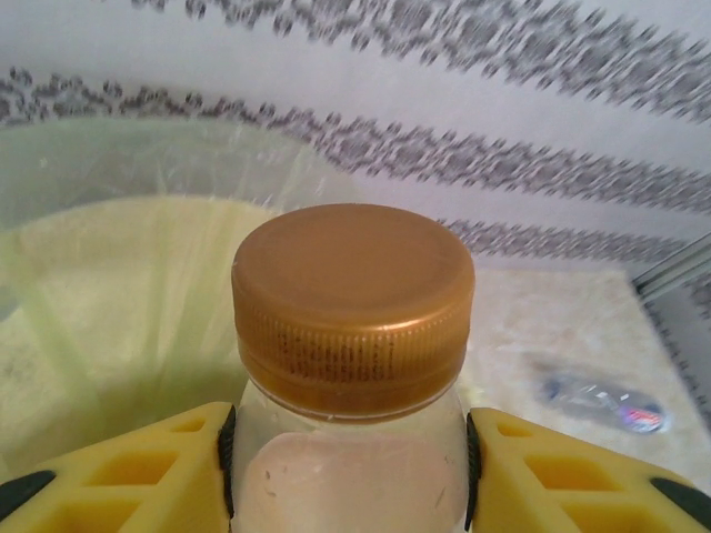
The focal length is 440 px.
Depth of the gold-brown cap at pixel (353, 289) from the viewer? It's about 6.6 cm away.
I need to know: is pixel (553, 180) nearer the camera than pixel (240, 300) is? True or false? False.
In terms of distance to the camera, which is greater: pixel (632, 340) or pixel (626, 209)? Pixel (632, 340) is further.
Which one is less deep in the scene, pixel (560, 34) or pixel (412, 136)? Pixel (560, 34), it seems.
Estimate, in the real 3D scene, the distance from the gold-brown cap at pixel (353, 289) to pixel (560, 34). I'd say 38.7 cm.
